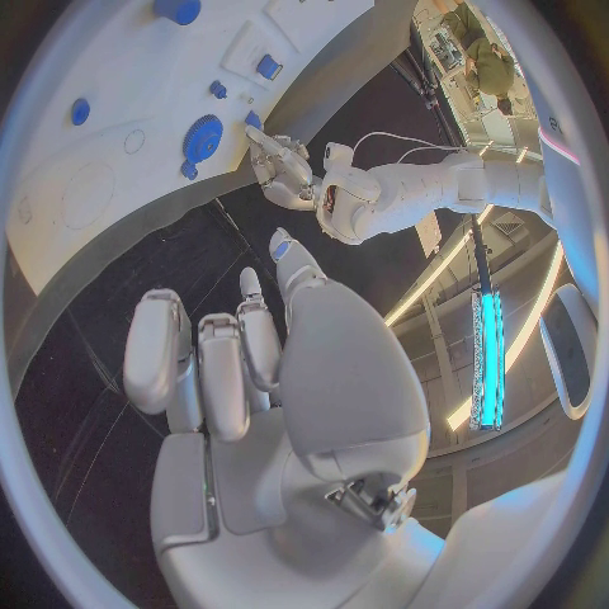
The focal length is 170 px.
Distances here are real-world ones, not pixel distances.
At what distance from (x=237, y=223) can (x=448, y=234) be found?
1563 mm

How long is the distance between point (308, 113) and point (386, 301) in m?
1.136

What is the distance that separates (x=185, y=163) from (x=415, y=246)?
1.332 meters

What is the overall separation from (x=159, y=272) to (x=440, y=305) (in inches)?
146.87

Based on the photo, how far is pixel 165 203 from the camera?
0.708 feet

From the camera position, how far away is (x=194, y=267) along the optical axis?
0.786 meters

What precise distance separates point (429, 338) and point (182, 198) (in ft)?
10.721

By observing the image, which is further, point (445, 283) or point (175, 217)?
point (445, 283)

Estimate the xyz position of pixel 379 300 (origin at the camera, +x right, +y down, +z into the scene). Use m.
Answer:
(0.606, -0.024, 1.199)

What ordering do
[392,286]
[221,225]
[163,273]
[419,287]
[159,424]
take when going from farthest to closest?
1. [419,287]
2. [392,286]
3. [221,225]
4. [163,273]
5. [159,424]

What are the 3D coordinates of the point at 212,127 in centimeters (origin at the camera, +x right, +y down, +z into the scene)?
(-11.5, -18.8, 16.4)

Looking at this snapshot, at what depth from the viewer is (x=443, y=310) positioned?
7.976ft

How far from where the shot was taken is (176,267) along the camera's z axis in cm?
70.9

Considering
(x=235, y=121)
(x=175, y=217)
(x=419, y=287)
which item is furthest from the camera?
(x=419, y=287)

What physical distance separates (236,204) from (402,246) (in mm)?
1101

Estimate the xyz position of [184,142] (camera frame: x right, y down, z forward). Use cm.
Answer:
(-15.0, -16.9, 15.6)

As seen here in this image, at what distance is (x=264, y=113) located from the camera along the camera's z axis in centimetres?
24.5

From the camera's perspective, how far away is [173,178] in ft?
0.622

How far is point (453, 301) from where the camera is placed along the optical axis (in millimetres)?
2307

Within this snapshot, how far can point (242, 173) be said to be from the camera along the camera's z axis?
39.4cm

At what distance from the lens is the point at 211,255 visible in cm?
85.6

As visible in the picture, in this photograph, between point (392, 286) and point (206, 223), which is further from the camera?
point (392, 286)

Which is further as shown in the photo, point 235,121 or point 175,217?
point 175,217
